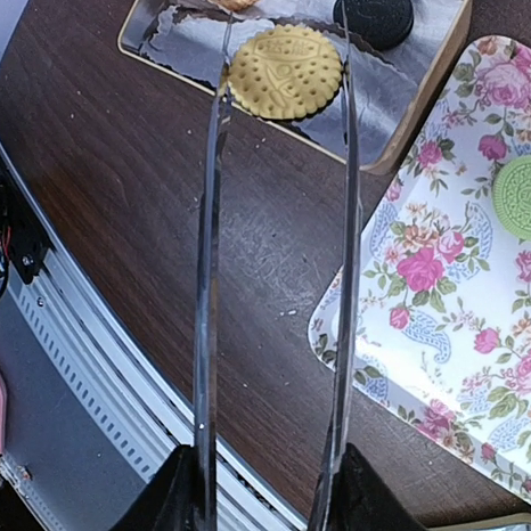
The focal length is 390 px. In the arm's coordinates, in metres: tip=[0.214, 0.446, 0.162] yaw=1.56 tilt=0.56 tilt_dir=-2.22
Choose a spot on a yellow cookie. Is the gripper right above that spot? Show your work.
Yellow cookie: pixel (285, 74)
Going straight down, the gripper lands at: (374, 325)
Offset right in the picture ≈ -0.019 m
Offset up in the picture ≈ 0.122 m
Picture right, in the arm's axes = (cos(yaw), sin(yaw)) = (cos(1.56), sin(1.56)) = (0.011, 1.000)
Picture up, in the arm's axes = (-sin(yaw), cos(yaw)) = (-1.000, 0.011)
Move = offset right · picture right + offset up · picture up = -0.019 · (0.011, 1.000) + 0.122 · (-1.000, 0.011) = (-0.122, -0.018) m
Goal = tip + move = (0.214, 0.446) + (-0.122, -0.018) = (0.092, 0.428) m
Length of the move = √((-0.122)² + (-0.018)²) = 0.123 m
Lined up (within 0.02 m)? 0.123 ≥ 0.02, so no
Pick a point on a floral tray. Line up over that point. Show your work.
Floral tray: pixel (488, 336)
Going straight down, the gripper lands at: (374, 325)
Offset right in the picture ≈ 0.069 m
Offset up in the picture ≈ -0.003 m
Picture right, in the arm's axes = (cos(yaw), sin(yaw)) = (cos(1.56), sin(1.56)) = (0.011, 1.000)
Picture up, in the arm's axes = (-sin(yaw), cos(yaw)) = (-1.000, 0.011)
Move = offset right · picture right + offset up · picture up = 0.069 · (0.011, 1.000) + (-0.003) · (-1.000, 0.011) = (0.004, 0.069) m
Goal = tip + move = (0.214, 0.446) + (0.004, 0.069) = (0.218, 0.515) m
Length of the move = √(0.004² + 0.069²) = 0.069 m
Lined up already (within 0.02 m)? 0.069 ≥ 0.02, so no
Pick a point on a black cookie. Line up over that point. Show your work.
Black cookie: pixel (380, 9)
Going straight down, the gripper lands at: (374, 325)
Offset right in the picture ≈ 0.014 m
Offset up in the picture ≈ 0.180 m
Picture right, in the arm's axes = (cos(yaw), sin(yaw)) = (cos(1.56), sin(1.56)) = (0.011, 1.000)
Picture up, in the arm's axes = (-sin(yaw), cos(yaw)) = (-1.000, 0.011)
Move = offset right · picture right + offset up · picture up = 0.014 · (0.011, 1.000) + 0.180 · (-1.000, 0.011) = (-0.180, 0.016) m
Goal = tip + move = (0.214, 0.446) + (-0.180, 0.016) = (0.034, 0.462) m
Length of the move = √((-0.180)² + 0.016²) = 0.181 m
Lined up already (within 0.02 m)? 0.181 ≥ 0.02, so no
